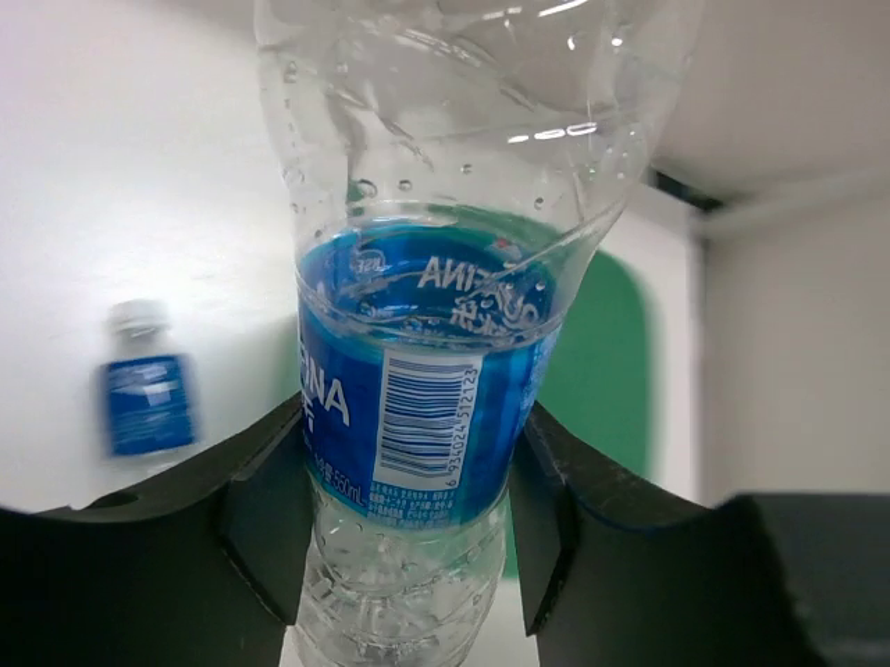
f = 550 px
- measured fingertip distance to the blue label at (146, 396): 323 millimetres
